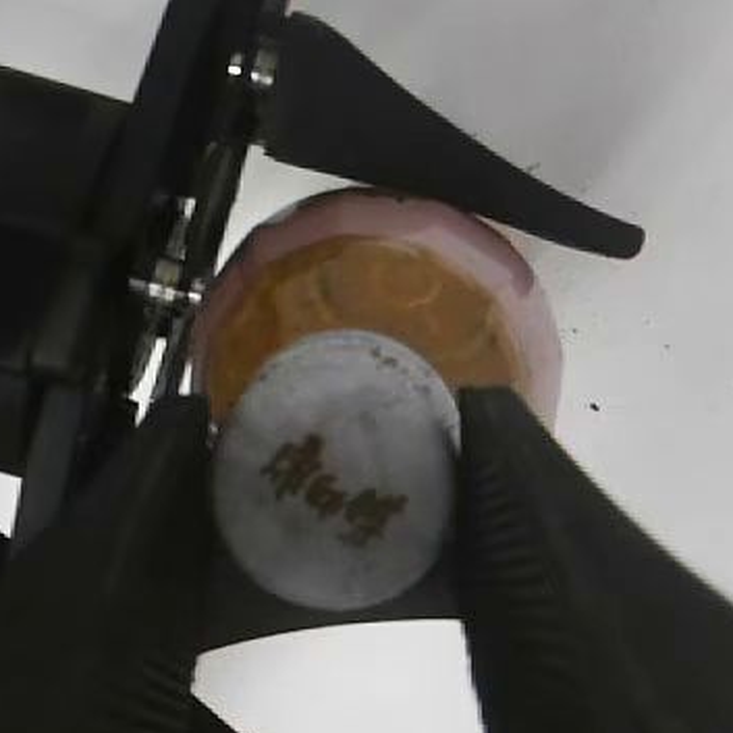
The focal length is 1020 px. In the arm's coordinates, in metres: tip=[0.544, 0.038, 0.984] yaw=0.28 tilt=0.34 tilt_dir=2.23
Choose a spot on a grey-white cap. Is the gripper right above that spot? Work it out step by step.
Grey-white cap: pixel (337, 466)
Going straight down, the gripper lands at: (338, 470)
Error right in the image: about 0.001 m
Error up in the image: about 0.004 m
Image right, in the arm's axes = (cos(yaw), sin(yaw)) = (cos(0.28), sin(0.28)) = (0.961, 0.276)
Image up, in the arm's axes = (-sin(yaw), cos(yaw)) = (-0.276, 0.961)
Move = error right * image right + error up * image up = 0.001 * (0.961, 0.276) + 0.004 * (-0.276, 0.961) = (0.000, 0.004) m
New position = tip + move = (0.544, 0.038) + (0.000, 0.004) = (0.544, 0.042) m
Distance to move = sqrt(0.000^2 + 0.004^2) = 0.004 m
Lined up (within 0.02 m)? 0.004 < 0.02, so yes
